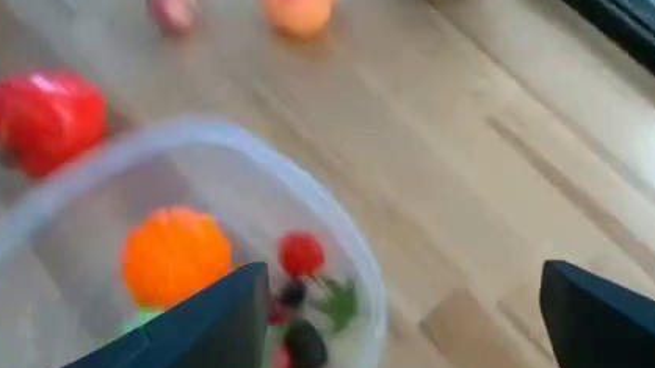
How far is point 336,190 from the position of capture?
0.315m

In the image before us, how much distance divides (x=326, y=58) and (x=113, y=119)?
0.145m

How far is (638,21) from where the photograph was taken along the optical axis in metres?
0.379

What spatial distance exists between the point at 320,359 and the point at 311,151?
0.133 metres

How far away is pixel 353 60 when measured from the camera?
1.193ft

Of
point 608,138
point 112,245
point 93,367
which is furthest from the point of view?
point 608,138

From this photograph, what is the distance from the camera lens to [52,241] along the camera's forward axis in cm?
28.5

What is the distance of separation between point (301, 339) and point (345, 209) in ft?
0.293

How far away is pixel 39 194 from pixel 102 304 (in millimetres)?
64

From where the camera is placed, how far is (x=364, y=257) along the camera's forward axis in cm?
29.4

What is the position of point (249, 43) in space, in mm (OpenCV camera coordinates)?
(-53, -98, 364)

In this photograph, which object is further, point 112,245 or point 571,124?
point 571,124

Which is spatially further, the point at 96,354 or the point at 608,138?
the point at 608,138

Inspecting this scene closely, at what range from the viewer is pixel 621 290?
0.279ft

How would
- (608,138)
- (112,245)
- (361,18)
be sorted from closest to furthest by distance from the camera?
(112,245), (608,138), (361,18)

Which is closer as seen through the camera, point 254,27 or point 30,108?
point 30,108

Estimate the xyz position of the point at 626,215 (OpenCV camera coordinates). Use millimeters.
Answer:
(196, 20, 320)

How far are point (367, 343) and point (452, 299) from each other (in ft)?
0.182

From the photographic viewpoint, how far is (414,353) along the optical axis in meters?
0.271

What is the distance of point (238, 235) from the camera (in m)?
0.292

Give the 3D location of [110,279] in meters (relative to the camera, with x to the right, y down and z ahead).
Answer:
(-0.115, 0.051, 0.278)

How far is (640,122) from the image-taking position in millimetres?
356
